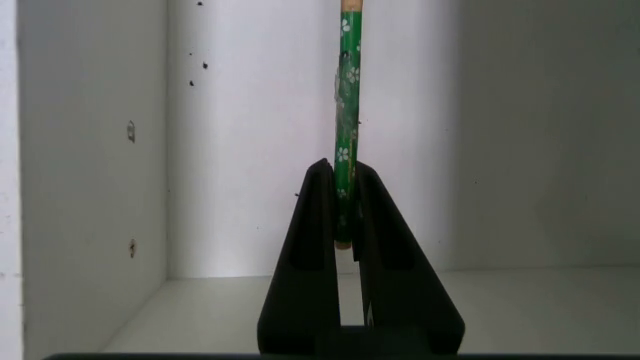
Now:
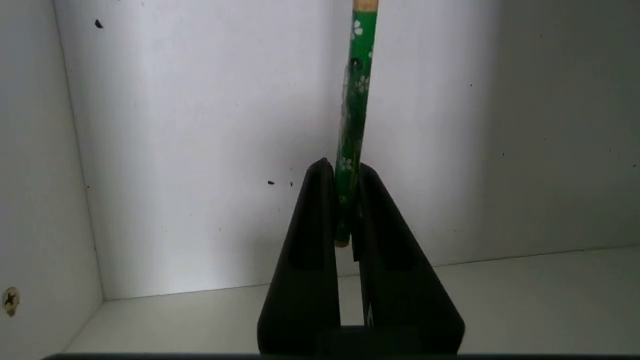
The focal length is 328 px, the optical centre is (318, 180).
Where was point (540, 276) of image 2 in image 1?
[511, 279]
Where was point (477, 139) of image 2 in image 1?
[454, 169]
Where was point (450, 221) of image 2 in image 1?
[436, 233]
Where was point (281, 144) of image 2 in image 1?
[307, 167]
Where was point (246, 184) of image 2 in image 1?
[280, 195]
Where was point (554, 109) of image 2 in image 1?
[514, 148]
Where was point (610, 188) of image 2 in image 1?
[570, 213]
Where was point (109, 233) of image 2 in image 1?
[179, 227]
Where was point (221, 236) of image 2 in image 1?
[259, 234]
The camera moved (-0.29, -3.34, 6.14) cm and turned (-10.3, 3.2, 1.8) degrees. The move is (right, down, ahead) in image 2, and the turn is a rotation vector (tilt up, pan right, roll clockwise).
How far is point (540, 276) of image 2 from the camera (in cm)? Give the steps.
Match in image 1: (511, 279)
Lens distortion: small
With the camera's turn undone = (511, 279) rotated by (10.3, -3.2, -1.8) degrees = (483, 210)
Shift in y = 210 - 276 = -66 px
Pixels from centre = 210 - 180 = 30 px
Depth = (focal length * move down - pixels from centre * move ahead) / shift = (328 * (-3.34) - 30 * 6.14) / (-66) = (-1095.52 - 184.2) / (-66) = -1279.72 / (-66) = 19.4 cm
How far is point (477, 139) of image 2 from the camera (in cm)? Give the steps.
Match in image 1: (454, 169)
Lens distortion: small
With the camera's turn undone = (454, 169) rotated by (10.3, -3.2, -1.8) degrees = (435, 106)
Shift in x = 435 - 477 = -42 px
Pixels from centre = 435 - 318 = 117 px
Depth = (focal length * move right - pixels from centre * move ahead) / shift = (328 * (-0.29) - 117 * 6.14) / (-42) = (-95.12 - 718.38) / (-42) = -813.5 / (-42) = 19.4 cm
